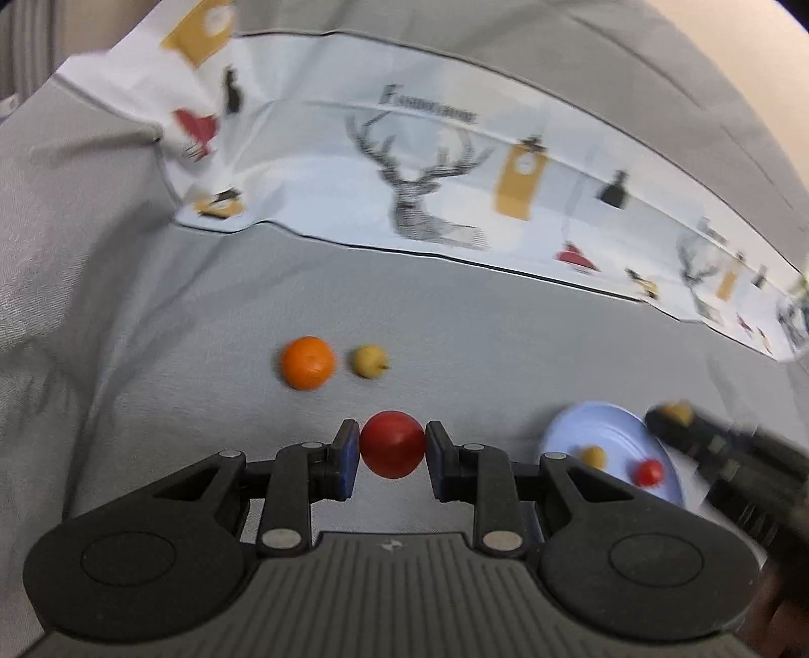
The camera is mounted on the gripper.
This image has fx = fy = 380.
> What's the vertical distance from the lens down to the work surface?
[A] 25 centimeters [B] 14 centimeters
A
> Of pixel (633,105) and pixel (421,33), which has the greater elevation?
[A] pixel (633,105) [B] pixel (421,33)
A
